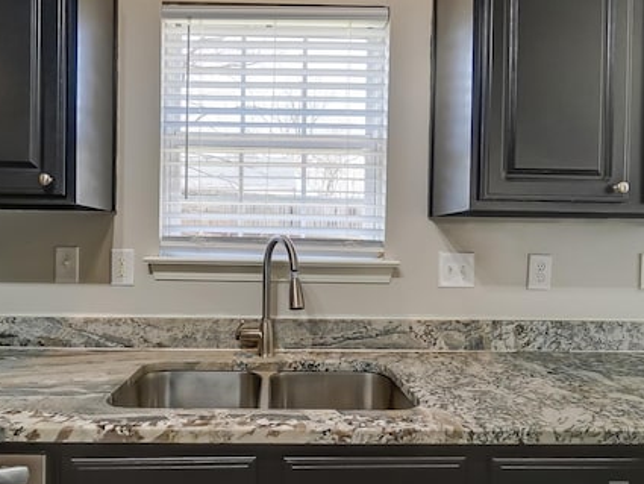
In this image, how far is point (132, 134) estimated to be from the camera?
65.7 inches

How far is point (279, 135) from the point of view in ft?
5.68

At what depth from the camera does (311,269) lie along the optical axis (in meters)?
1.70

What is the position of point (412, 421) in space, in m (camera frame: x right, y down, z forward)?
(0.18, 0.37, 1.06)

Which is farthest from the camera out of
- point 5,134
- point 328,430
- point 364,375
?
point 364,375

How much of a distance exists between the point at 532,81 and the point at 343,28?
0.65m

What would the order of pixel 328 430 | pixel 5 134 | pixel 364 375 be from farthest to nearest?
pixel 364 375
pixel 5 134
pixel 328 430

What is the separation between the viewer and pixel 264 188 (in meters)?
1.73

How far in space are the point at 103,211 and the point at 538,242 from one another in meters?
1.45

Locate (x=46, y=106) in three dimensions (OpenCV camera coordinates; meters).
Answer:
(-0.72, -0.35, 1.28)

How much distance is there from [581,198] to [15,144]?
1.50 meters

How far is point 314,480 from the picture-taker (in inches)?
40.8

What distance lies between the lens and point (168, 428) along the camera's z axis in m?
0.98

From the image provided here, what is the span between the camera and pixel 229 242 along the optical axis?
1707 mm

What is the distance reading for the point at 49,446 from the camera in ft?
3.20

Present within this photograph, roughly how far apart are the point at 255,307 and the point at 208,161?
515 millimetres

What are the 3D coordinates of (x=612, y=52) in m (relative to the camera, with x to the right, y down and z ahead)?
(0.78, -0.51, 1.45)

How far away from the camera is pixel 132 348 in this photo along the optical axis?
1.64 meters

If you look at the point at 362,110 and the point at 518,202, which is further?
the point at 362,110

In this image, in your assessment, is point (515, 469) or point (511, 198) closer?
point (515, 469)

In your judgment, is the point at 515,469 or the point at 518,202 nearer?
the point at 515,469

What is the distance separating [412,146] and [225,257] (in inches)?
28.7

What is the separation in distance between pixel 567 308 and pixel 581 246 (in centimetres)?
21
